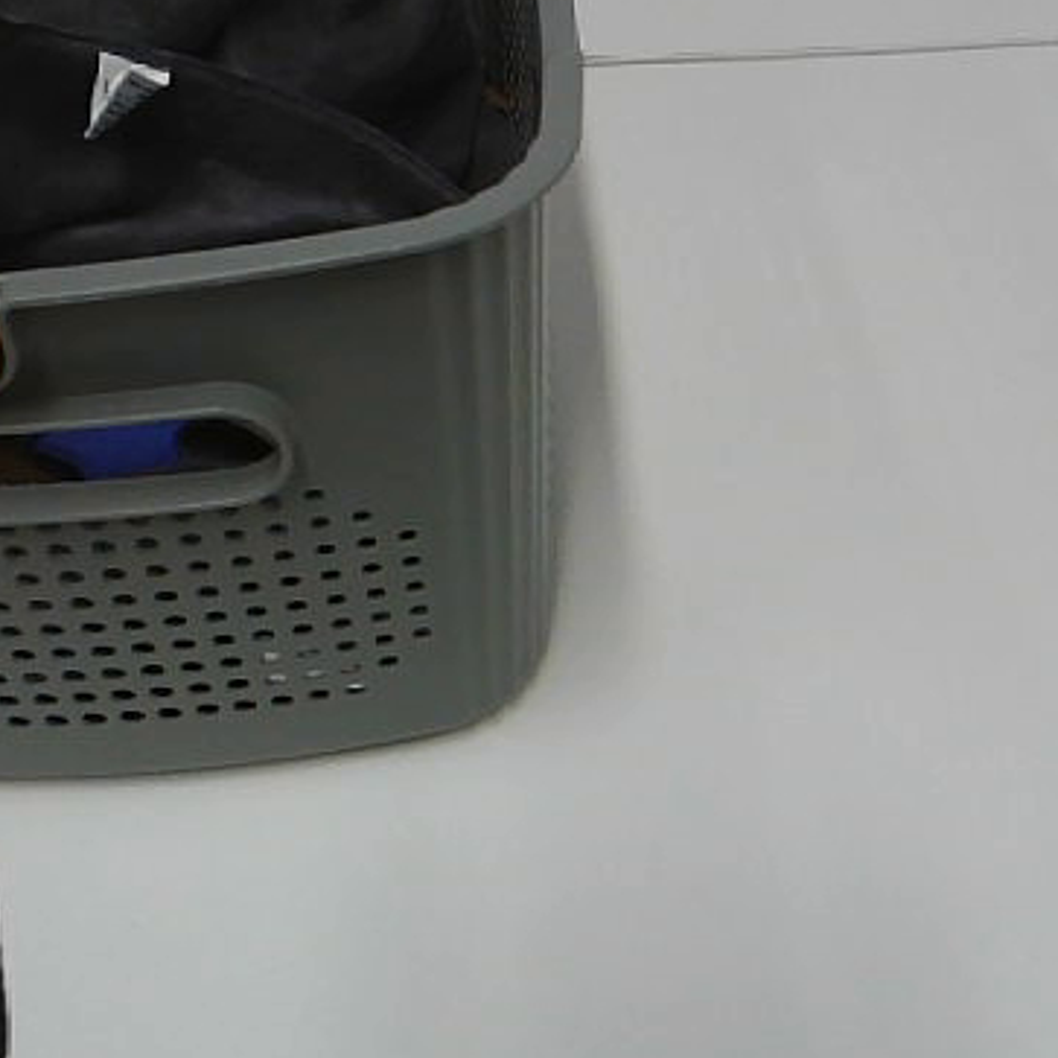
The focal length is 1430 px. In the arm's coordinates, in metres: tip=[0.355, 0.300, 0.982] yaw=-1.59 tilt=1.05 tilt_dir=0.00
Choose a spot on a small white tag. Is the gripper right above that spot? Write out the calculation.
Small white tag: pixel (115, 94)
Spot straight below the gripper: below the image
Error right in the image ~ -0.140 m
Error up in the image ~ 0.344 m
Image right, in the arm's axes = (cos(yaw), sin(yaw)) = (cos(-1.59), sin(-1.59)) = (-0.019, -1.000)
Image up, in the arm's axes = (-sin(yaw), cos(yaw)) = (1.000, -0.019)
Move = error right * image right + error up * image up = -0.140 * (-0.019, -1.000) + 0.344 * (1.000, -0.019) = (0.347, 0.133) m
Target = tip + move = (0.355, 0.300) + (0.347, 0.133) = (0.702, 0.433) m
Length of the move = sqrt(0.347**2 + 0.133**2) = 0.372 m
Lined up (within 0.02 m)? 0.372 >= 0.02, so no
